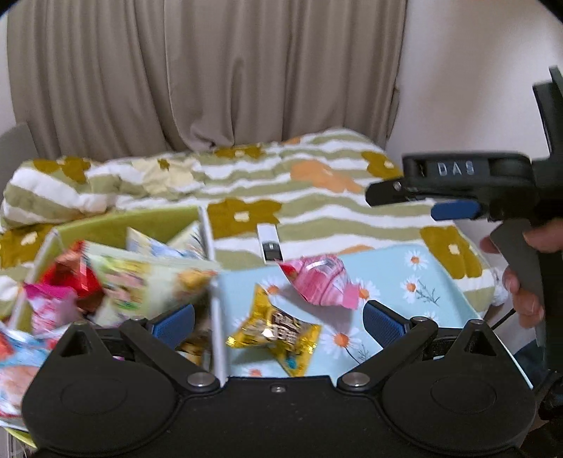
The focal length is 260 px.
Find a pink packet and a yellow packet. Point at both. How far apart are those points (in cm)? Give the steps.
Pink packet: pixel (321, 279), depth ≈ 33.8 cm
Yellow packet: pixel (292, 339), depth ≈ 28.4 cm
Gap across the image ≈ 7.4 cm
Depth gap = 33.8 - 28.4 = 5.4 cm
Distance = √(gap across the image² + depth gap²) = √(7.4² + 5.4²) = 9.2 cm
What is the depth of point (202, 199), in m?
0.903
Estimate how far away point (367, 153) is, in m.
1.188
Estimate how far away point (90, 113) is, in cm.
98.6
